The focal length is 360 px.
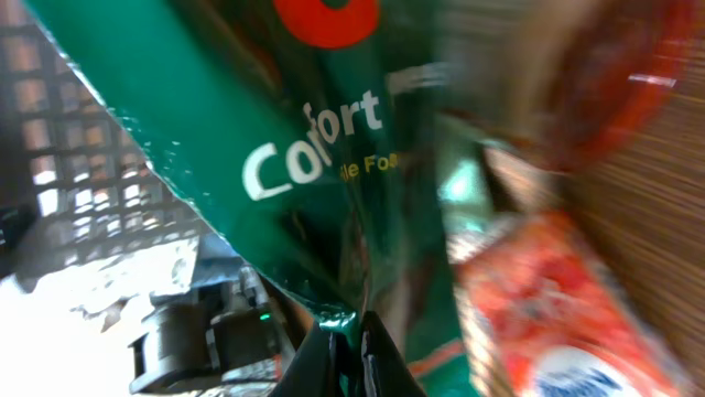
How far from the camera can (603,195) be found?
13.8 cm

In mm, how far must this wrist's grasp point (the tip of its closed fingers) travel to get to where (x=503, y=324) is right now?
91

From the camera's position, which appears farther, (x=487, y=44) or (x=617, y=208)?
(x=487, y=44)

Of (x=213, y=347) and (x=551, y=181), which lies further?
(x=213, y=347)

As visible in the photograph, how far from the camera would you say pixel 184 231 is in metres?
0.46

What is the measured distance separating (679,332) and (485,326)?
0.217 ft

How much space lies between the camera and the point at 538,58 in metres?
0.15

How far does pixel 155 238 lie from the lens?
0.45m

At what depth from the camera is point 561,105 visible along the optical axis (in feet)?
0.49

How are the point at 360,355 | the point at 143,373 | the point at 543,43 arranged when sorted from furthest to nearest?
the point at 143,373 → the point at 543,43 → the point at 360,355

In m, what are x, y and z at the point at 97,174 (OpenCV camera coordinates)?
(-0.268, -0.024, 0.377)

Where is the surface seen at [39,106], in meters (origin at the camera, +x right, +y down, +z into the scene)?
(-0.287, -0.084, 0.327)

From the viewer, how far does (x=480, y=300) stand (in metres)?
0.16

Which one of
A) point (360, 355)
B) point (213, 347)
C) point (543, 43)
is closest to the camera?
point (360, 355)

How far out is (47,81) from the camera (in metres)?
0.32

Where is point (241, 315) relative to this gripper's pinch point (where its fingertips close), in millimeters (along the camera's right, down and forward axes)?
(-125, 104, 322)

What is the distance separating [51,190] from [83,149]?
5.1cm

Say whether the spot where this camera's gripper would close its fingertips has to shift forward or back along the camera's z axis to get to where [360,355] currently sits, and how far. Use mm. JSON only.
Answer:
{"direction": "back", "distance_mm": 21}

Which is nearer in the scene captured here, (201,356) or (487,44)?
(487,44)

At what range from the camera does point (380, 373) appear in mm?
62

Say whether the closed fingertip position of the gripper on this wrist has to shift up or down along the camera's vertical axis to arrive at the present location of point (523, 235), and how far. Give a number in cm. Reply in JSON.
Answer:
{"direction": "up", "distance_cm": 2.0}

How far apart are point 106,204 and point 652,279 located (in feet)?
1.52

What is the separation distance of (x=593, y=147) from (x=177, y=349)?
37.7 centimetres

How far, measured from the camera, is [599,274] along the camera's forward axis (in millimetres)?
128

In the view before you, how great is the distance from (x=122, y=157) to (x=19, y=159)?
0.273 feet

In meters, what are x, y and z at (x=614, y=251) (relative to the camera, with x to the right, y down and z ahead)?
(0.102, 0.021, 0.136)

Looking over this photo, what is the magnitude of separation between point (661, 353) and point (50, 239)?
1.620 feet
